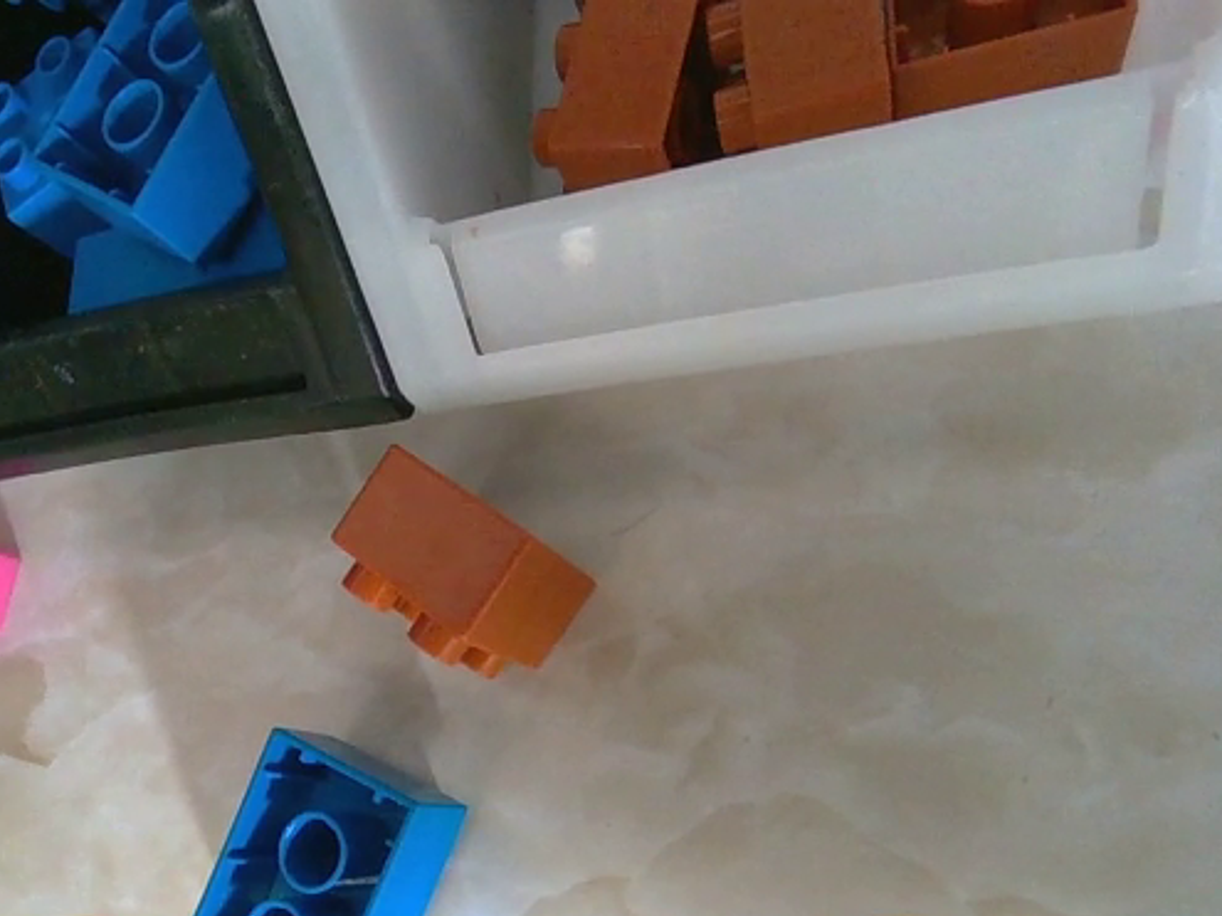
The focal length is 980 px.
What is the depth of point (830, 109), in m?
0.140
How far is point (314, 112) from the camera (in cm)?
13.4
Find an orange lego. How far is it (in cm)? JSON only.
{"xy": [460, 564], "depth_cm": 15.0}
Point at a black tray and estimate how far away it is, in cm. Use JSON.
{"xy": [139, 383], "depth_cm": 18.0}
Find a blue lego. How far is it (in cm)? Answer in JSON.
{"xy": [312, 902], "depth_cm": 16.2}
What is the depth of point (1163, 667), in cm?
13.6
